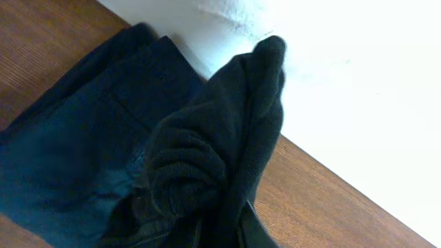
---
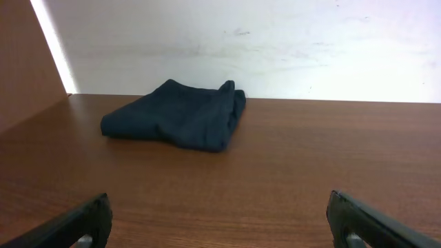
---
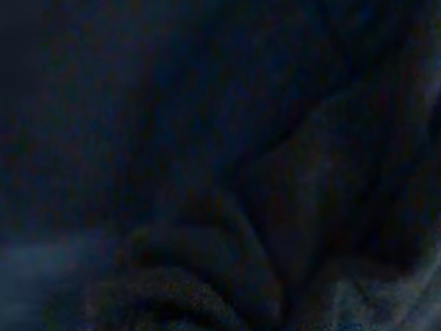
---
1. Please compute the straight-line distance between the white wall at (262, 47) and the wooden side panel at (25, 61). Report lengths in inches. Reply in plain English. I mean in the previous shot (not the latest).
As the crow flies, the white wall at (262, 47) to the wooden side panel at (25, 61) is 23.8 inches.
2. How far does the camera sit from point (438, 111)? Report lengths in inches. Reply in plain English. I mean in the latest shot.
Relative to the camera, point (438, 111) sits at a depth of 4.8 inches.
